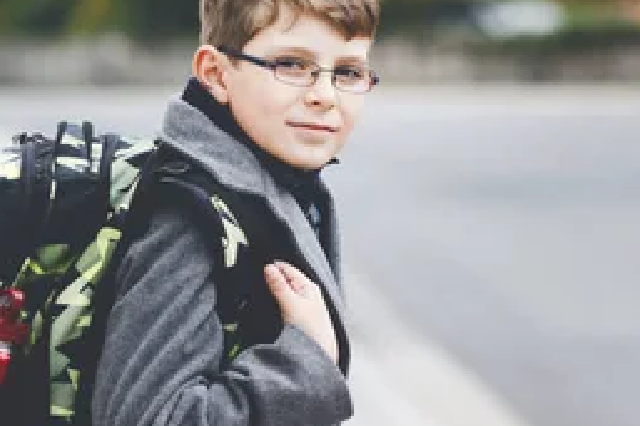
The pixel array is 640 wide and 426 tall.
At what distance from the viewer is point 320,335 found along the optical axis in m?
2.77

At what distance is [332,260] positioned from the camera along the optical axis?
301cm

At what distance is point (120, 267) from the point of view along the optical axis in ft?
8.93

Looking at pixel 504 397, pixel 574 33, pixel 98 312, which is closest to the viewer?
pixel 98 312

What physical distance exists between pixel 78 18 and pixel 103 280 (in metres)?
41.0

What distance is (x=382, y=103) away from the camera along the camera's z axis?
34.7m

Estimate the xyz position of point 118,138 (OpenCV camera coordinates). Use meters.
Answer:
(-0.25, -0.09, 2.88)

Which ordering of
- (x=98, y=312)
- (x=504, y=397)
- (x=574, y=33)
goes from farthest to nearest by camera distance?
(x=574, y=33), (x=504, y=397), (x=98, y=312)

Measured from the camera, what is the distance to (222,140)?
2.84 m

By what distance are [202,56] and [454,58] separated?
38.2 metres

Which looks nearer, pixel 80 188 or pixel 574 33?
pixel 80 188

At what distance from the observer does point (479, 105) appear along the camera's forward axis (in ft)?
113

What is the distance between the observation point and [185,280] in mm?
2709

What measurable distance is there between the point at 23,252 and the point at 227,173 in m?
0.27

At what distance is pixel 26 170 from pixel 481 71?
38.2 m

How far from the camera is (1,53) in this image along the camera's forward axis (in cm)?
4206

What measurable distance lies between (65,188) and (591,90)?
3612 centimetres

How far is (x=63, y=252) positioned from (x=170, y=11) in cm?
3961

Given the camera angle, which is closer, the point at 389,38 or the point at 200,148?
the point at 200,148

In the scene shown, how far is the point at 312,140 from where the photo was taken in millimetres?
2856

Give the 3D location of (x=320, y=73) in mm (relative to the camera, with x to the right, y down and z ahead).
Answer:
(0, -170, 2829)

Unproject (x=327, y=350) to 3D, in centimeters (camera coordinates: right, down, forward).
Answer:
(1, 16, 277)

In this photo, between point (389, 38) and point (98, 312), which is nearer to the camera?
point (98, 312)
